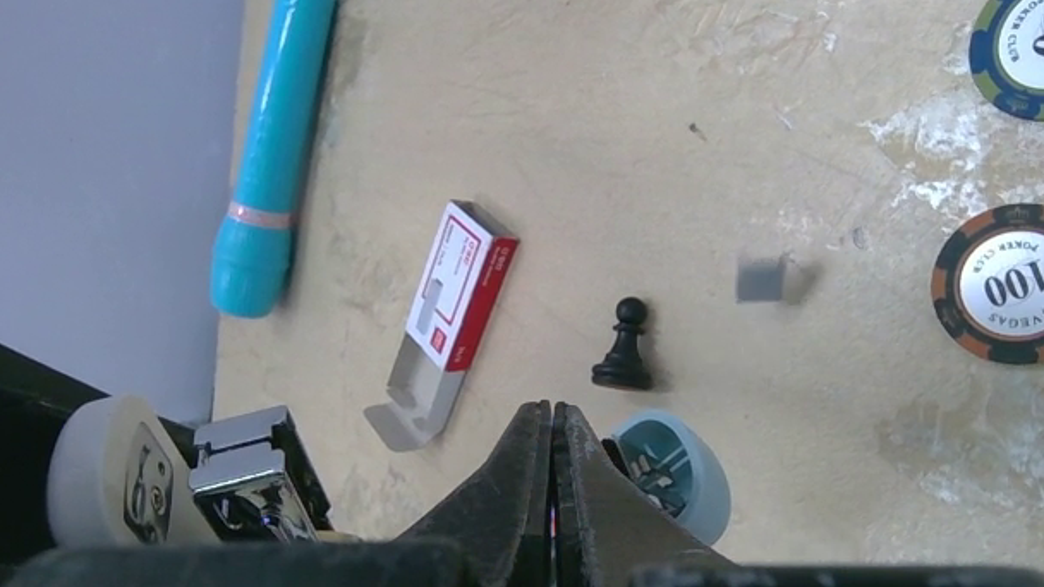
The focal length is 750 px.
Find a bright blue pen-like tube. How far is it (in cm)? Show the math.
Location: (249, 249)
Edges: (253, 112), (313, 127)
Size in the image = √((313 - 253)² + (127 - 112)²) = 62 px
Real size ≈ 3.4 cm
Depth = focal length × real size / size in the image = 750 × 3.4 / 62 = 41.1 cm
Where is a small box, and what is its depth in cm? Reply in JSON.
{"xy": [473, 251], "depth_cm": 31.7}
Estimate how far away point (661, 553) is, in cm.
7.8
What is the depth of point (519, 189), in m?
0.32
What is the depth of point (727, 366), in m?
0.24
